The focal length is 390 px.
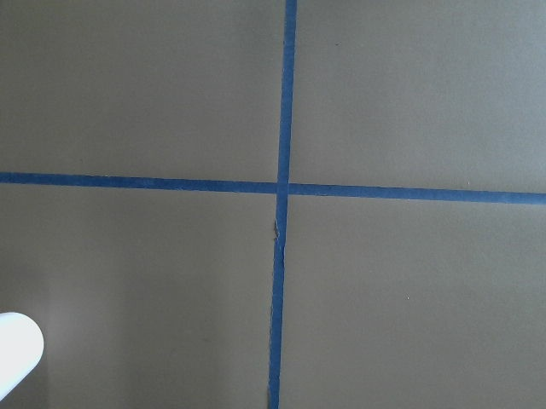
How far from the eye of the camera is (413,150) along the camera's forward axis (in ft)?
1.159

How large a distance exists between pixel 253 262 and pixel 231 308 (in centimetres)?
4.6

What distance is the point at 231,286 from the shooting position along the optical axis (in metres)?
0.352

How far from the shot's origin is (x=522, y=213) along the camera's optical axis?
0.355 meters

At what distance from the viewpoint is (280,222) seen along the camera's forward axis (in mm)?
352

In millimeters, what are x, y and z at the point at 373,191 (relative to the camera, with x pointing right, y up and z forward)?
(89, 11, 353)

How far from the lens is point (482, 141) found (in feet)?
1.161

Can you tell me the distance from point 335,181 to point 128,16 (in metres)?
0.237

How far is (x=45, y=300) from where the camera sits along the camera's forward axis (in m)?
0.351

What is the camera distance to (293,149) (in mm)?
352

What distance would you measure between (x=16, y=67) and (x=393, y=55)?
0.337 meters

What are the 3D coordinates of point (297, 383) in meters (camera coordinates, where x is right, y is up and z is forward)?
(0.021, -0.161, 0.352)

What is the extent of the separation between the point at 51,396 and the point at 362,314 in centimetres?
28.7

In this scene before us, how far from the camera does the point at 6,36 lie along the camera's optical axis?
35.0cm

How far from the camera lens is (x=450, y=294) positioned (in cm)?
35.4

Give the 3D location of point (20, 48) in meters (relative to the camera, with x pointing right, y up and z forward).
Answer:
(-0.226, 0.139, 0.350)

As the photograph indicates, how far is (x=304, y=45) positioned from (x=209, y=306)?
248 mm

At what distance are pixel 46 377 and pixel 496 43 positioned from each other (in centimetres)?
50.2
